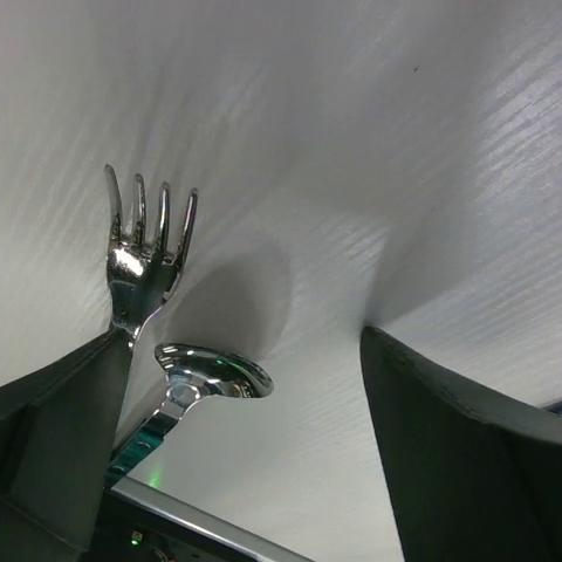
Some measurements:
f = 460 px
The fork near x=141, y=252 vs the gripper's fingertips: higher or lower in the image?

Higher

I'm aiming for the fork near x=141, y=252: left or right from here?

left

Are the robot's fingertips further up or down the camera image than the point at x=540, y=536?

Up

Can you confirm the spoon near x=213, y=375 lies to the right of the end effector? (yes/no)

No

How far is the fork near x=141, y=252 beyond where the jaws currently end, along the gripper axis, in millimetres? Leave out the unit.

14

